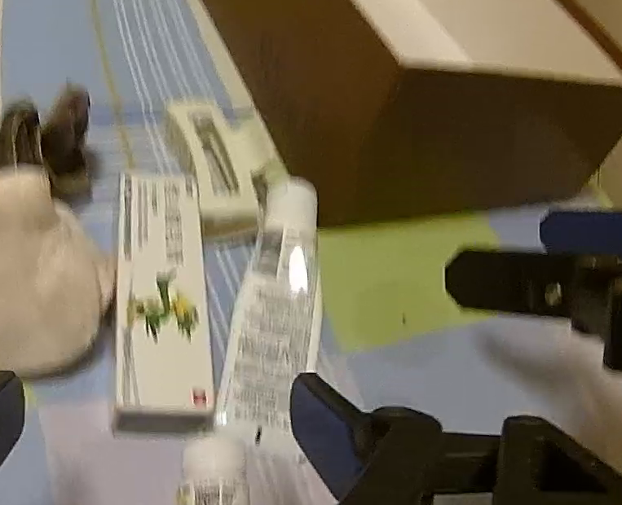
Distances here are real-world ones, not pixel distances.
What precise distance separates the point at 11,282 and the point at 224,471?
0.351ft

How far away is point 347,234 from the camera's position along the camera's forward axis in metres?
0.349

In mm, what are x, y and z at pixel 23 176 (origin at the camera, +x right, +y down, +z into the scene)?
(-104, -28, 203)

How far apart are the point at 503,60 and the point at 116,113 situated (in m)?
0.339

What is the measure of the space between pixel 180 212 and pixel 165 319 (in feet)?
0.200

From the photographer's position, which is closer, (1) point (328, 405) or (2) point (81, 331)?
(1) point (328, 405)

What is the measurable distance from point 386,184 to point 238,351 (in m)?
0.123

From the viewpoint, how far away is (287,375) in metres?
0.272

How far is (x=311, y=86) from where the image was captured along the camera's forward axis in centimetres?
32.7

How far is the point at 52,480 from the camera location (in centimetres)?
21.2

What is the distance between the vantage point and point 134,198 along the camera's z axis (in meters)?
0.278

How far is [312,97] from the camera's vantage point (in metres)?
0.326

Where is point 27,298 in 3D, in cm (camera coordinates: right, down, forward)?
(-10.5, 1.8, 21.0)

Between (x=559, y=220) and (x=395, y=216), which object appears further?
(x=395, y=216)

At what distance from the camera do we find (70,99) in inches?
10.42

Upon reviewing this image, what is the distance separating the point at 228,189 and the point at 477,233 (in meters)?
0.176

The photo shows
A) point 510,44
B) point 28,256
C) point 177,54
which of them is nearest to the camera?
point 28,256

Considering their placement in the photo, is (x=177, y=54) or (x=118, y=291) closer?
(x=118, y=291)

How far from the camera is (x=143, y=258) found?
0.260 m

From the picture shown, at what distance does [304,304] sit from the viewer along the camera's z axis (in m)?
0.291

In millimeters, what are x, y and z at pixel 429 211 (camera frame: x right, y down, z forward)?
(74, -25, 373)

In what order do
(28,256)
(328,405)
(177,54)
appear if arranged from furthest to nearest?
(177,54) → (28,256) → (328,405)

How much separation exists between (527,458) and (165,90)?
1.123ft
